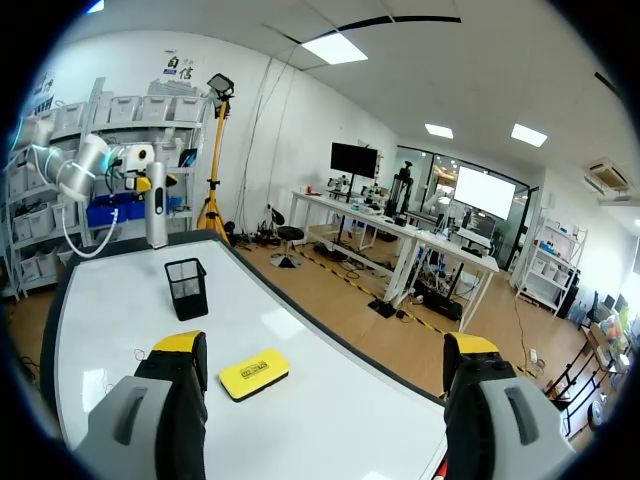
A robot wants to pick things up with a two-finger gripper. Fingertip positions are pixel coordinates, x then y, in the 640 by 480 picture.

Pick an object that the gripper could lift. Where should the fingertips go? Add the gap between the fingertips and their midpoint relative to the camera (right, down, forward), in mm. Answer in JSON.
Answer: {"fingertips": [[165, 284], [205, 278]], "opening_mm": 90, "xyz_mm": [-279, 73, 350]}

